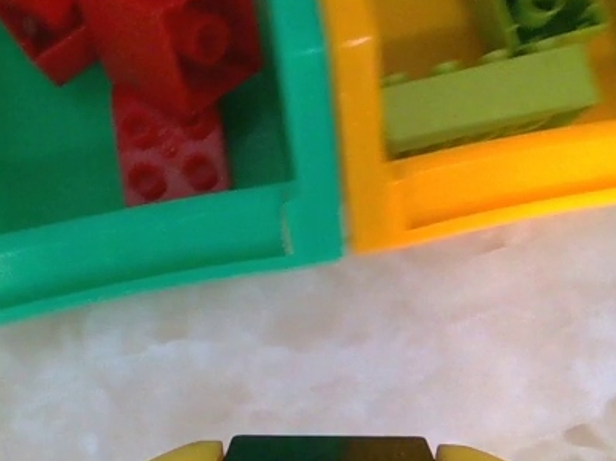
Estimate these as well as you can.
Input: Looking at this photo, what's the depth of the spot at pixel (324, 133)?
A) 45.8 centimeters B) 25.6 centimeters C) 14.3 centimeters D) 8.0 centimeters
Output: C
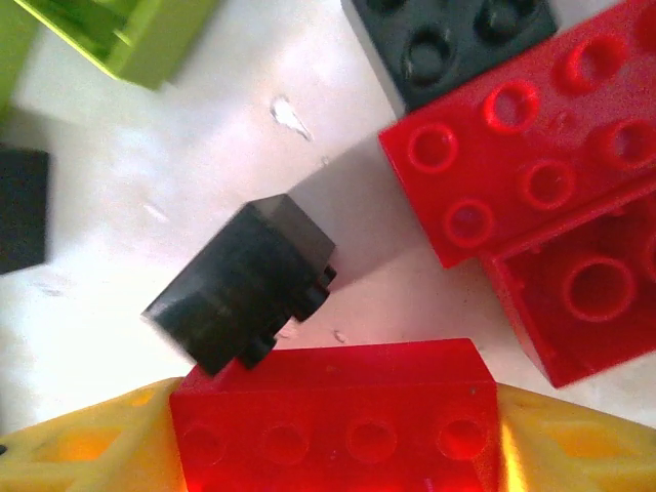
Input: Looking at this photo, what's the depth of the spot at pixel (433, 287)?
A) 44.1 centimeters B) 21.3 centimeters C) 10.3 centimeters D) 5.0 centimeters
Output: C
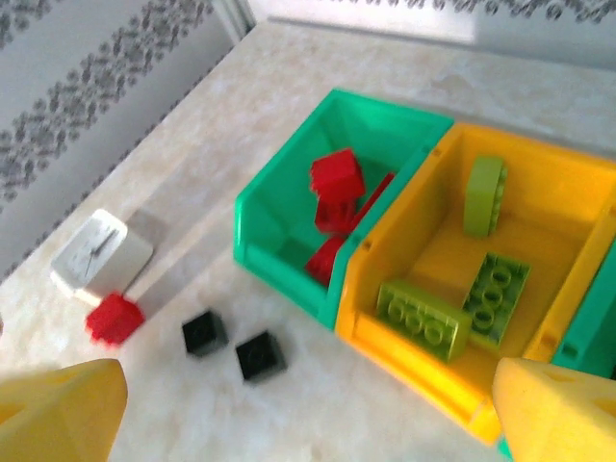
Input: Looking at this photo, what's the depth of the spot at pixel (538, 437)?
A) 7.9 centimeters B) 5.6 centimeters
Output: A
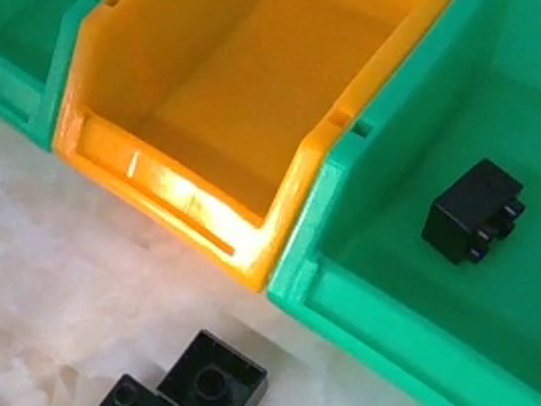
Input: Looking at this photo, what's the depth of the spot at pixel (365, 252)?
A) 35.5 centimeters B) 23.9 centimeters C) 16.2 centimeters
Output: A
